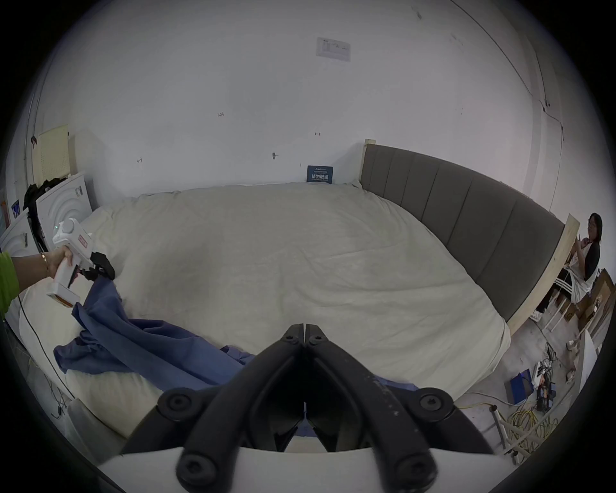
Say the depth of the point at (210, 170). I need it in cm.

100.2 cm

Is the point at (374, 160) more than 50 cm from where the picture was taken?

Yes

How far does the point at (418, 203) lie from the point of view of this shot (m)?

0.641 m

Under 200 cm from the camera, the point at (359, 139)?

Yes

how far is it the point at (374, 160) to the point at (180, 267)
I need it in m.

1.069 m

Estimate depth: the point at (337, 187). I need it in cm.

105.5 cm

